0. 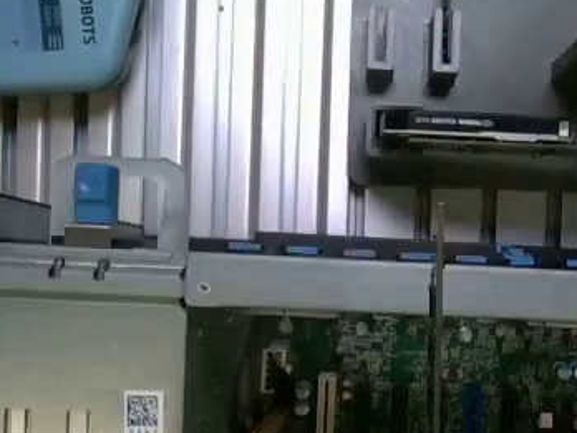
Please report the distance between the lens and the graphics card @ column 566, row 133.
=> 11.9 inches
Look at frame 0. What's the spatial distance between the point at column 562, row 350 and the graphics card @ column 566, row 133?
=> 5.0 inches
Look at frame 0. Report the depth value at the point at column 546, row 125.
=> 11.9 inches
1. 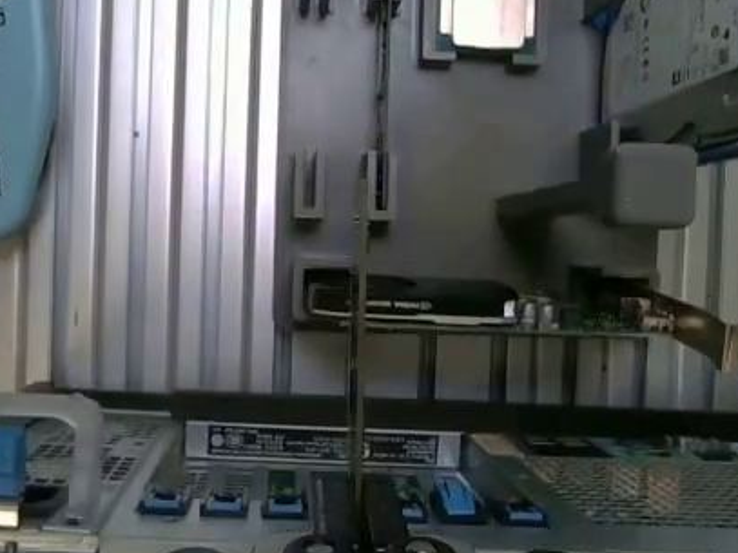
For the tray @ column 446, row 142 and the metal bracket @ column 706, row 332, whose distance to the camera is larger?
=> the tray
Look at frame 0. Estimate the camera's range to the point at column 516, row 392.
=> 13.7 inches
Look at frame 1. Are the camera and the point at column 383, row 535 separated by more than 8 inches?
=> no
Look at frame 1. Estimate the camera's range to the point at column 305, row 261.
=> 13.6 inches
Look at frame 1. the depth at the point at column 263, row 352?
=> 15.0 inches
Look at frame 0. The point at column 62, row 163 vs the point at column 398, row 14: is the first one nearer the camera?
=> yes
